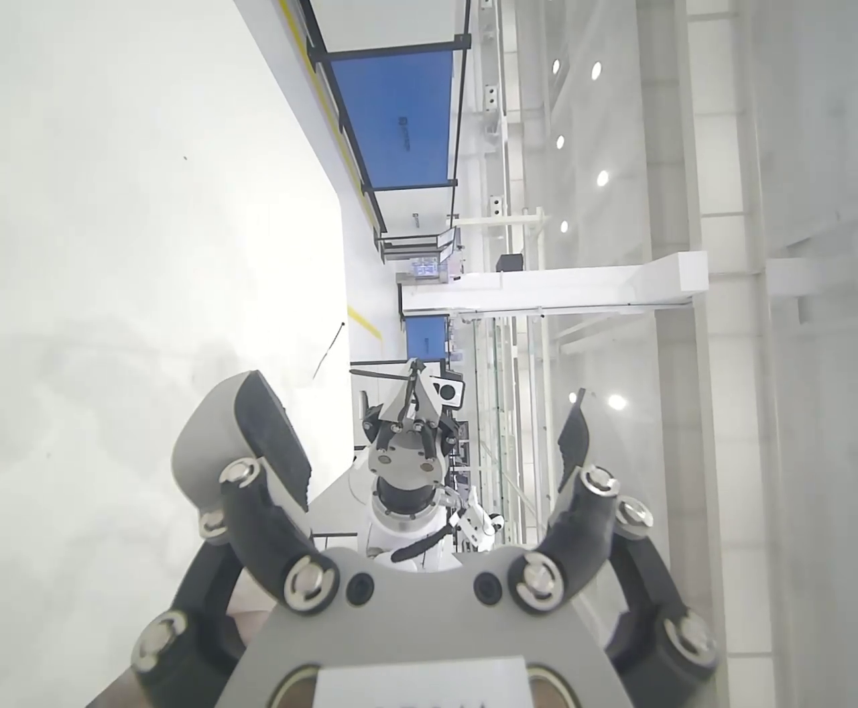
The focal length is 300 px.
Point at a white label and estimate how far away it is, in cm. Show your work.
Position in the image: (469, 682)
Opposite edges: (317, 682), (527, 682)
Span in pixels = 527 - 317 = 210 px
Actual span ≈ 3.3 cm
Distance = focal length · actual span / span in pixels = 300 · 3.3 / 210 = 4.7 cm
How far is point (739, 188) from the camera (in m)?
2.410
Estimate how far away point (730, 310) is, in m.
2.335
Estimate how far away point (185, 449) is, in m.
0.080
